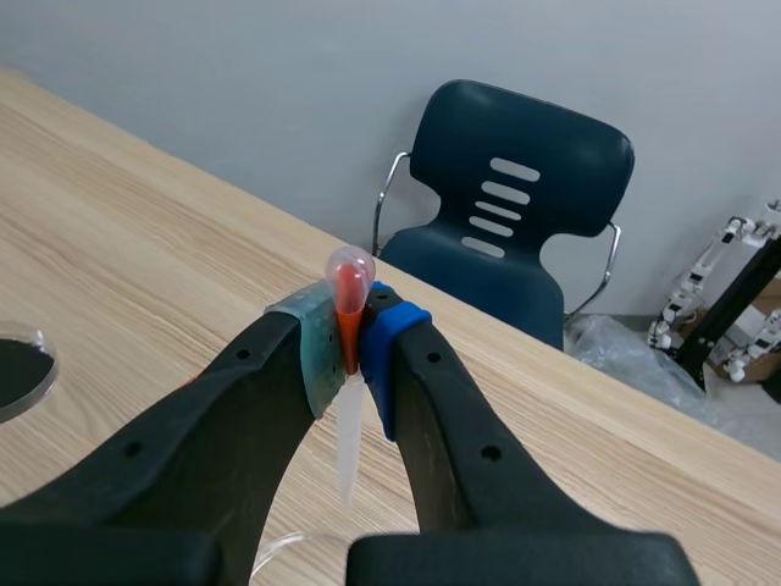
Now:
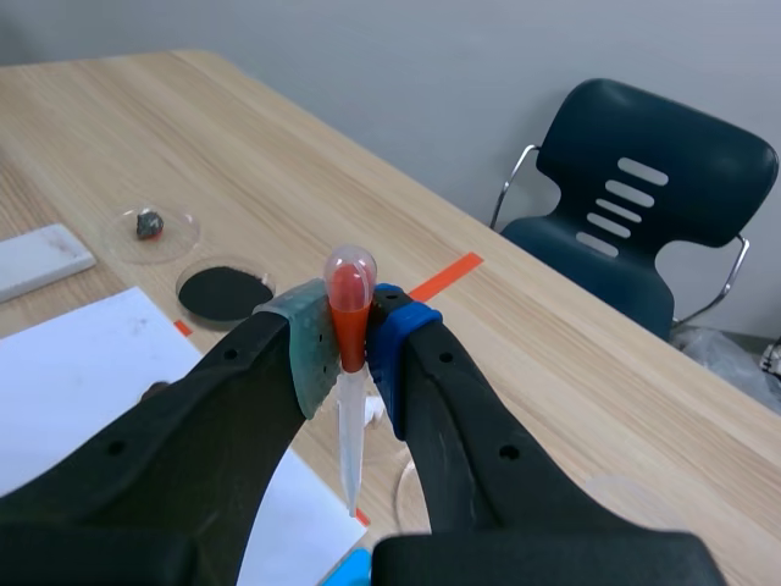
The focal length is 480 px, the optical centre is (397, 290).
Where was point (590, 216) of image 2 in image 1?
[472, 219]
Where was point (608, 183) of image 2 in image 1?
[484, 184]
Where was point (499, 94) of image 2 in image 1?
[362, 102]
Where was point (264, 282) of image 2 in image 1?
[44, 350]
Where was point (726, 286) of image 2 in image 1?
[607, 273]
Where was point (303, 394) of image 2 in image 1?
on the gripper
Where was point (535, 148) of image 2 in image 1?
[406, 155]
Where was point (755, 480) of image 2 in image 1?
[660, 489]
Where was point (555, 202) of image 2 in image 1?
[436, 208]
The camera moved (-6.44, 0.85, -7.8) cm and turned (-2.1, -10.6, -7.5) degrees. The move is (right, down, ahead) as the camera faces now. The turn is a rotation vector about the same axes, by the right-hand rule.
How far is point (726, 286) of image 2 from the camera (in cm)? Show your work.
In image 1: (607, 273)
Lens distortion: small
Without the rotation = (607, 273) rotated by (2.1, 10.6, 7.5) degrees = (725, 289)
Parallax in y = 289 - 286 = 3 px, too small to triangulate
Depth by eye ≈ 95.4 cm
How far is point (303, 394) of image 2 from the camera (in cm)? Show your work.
In image 1: it moves with the camera, so can't triangulate
Depth by eye ≈ 10.2 cm
